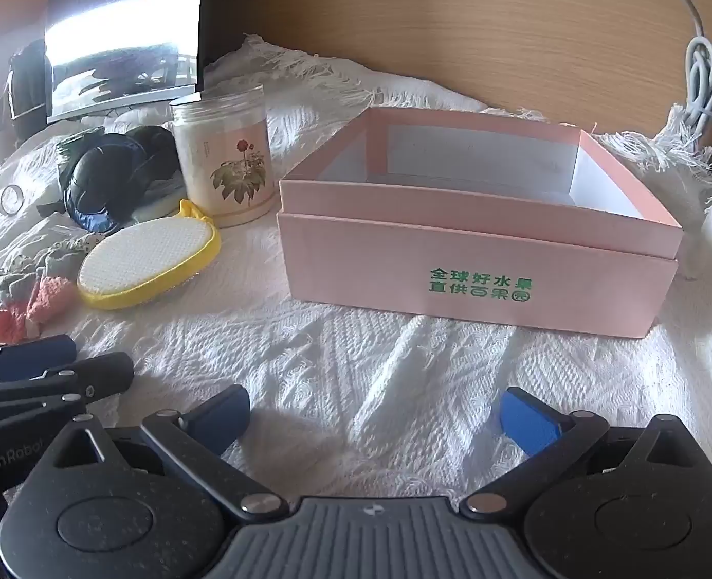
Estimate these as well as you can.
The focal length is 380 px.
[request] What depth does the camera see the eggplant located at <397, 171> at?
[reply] No eggplant visible
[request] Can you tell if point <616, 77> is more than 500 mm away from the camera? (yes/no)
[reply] No
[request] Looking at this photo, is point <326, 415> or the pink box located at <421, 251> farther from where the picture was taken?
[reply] The pink box located at <421, 251>
